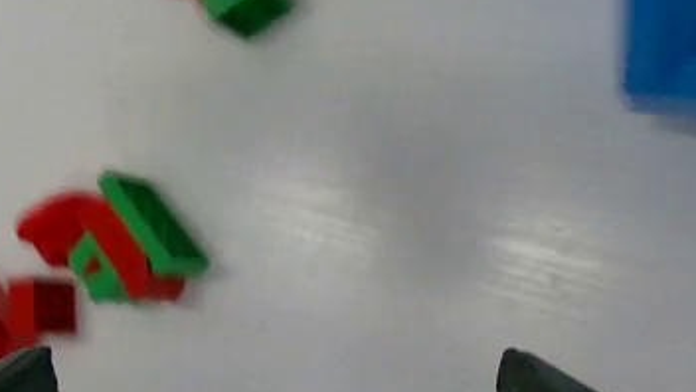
Working left-to-right across the frame, which of the red lego brick at (42, 301) and the green brick at (171, 248) gets handled last, the green brick at (171, 248) or the red lego brick at (42, 301)? -> the green brick
Suppose the green brick at (171, 248) stays put and the red lego brick at (42, 301) is blown away from it. Would the red lego brick at (42, 301) drift to the right in the photo? -> no
